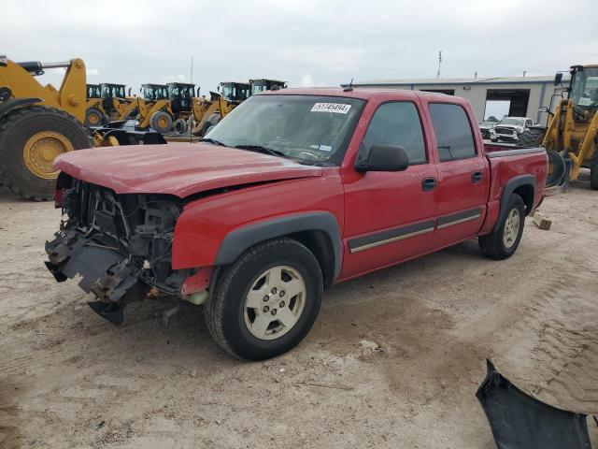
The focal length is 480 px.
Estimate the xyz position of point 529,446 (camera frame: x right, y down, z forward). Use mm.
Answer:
(1200, 1156, 2506)

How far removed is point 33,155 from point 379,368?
7209 millimetres

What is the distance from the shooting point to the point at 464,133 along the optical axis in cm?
486

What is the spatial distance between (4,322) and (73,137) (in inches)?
216

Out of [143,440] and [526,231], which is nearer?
[143,440]

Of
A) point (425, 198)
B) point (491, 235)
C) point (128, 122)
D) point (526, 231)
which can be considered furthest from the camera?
point (128, 122)

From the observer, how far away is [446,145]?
453 centimetres

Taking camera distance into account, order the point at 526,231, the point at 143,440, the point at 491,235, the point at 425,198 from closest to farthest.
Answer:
the point at 143,440 → the point at 425,198 → the point at 491,235 → the point at 526,231

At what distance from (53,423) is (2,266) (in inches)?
114

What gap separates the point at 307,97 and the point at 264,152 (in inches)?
28.2

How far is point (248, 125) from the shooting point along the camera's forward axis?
14.0 ft

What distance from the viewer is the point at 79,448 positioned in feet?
8.05

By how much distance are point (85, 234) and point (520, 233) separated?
5.03m

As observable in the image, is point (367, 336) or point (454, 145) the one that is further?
point (454, 145)

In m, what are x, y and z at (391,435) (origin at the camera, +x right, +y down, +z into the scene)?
(0.51, 1.17, 2.67)

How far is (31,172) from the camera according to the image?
7988 millimetres

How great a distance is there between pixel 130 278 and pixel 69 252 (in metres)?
0.83

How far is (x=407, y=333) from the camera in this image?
12.6ft

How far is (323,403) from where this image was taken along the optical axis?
291cm

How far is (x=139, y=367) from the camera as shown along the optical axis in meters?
3.20

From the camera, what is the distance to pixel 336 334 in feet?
12.3

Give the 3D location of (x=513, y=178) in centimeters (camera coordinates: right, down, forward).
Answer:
(243, -52, 546)
